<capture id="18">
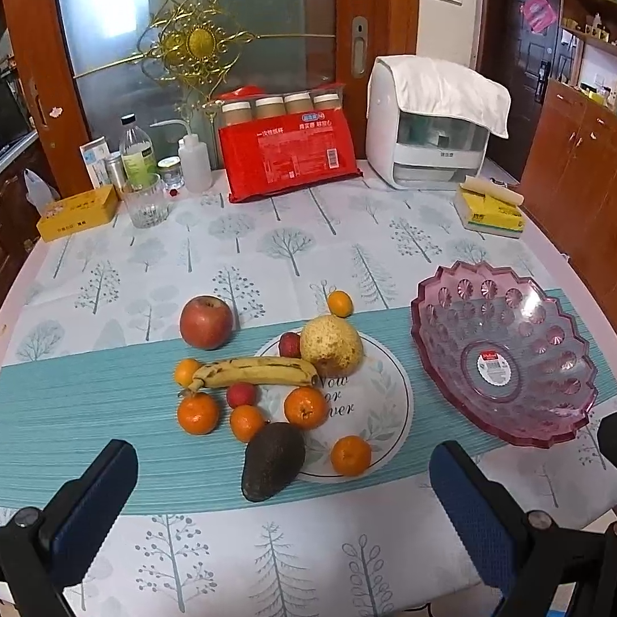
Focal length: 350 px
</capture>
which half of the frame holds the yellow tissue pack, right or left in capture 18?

right

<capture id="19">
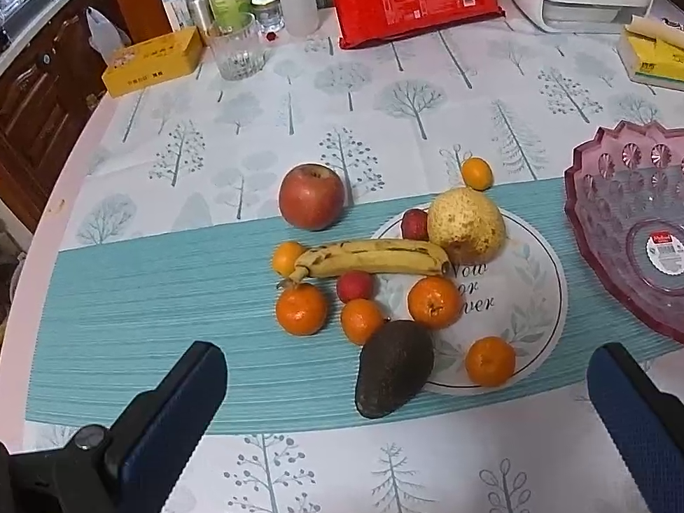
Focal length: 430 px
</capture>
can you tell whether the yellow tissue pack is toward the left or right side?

right

